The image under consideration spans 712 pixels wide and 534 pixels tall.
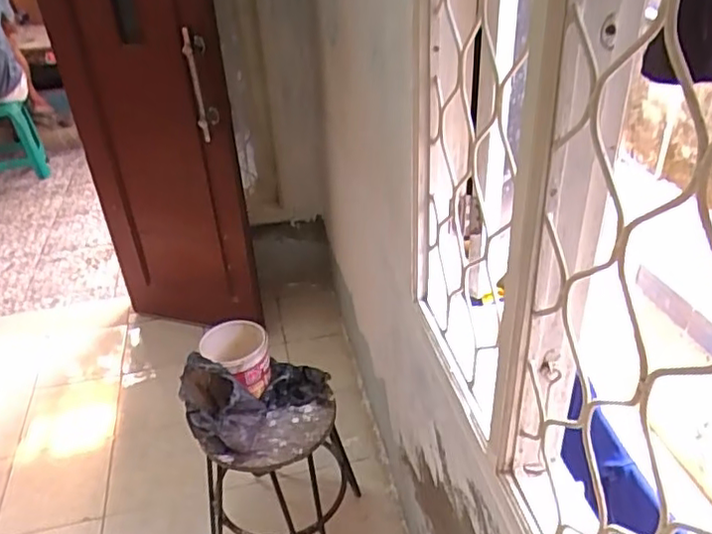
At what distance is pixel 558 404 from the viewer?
2.842 ft

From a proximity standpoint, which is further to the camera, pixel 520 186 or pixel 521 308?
pixel 521 308

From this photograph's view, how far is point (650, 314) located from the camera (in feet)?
6.198

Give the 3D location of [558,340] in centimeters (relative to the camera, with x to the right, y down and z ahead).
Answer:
(26.1, 9.5, 80.5)

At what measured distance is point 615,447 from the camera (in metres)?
1.131

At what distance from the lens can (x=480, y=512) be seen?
3.427ft

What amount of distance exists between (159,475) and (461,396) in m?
1.377

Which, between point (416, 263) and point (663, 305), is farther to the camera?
point (663, 305)

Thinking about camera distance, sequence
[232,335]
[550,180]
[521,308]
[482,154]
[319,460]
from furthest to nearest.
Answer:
[319,460]
[232,335]
[482,154]
[521,308]
[550,180]

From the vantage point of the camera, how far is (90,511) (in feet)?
5.901

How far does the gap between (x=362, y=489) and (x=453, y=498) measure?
0.713 metres

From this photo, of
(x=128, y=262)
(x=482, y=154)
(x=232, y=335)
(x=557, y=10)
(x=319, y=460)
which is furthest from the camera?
(x=128, y=262)

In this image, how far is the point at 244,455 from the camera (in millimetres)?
1379

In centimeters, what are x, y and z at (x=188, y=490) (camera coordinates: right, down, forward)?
(-55.2, 73.6, 205.3)

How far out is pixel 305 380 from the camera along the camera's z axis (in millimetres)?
1491

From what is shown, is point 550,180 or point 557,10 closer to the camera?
point 557,10

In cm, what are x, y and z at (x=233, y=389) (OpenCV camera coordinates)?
(-26.2, 26.4, 134.2)

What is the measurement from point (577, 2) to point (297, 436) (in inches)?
44.35

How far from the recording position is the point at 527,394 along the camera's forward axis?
2.786 feet

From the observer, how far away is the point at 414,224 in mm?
1248

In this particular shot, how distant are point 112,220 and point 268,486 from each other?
114.1 cm

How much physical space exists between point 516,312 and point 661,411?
1.346 m

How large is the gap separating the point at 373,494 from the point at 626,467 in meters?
0.855
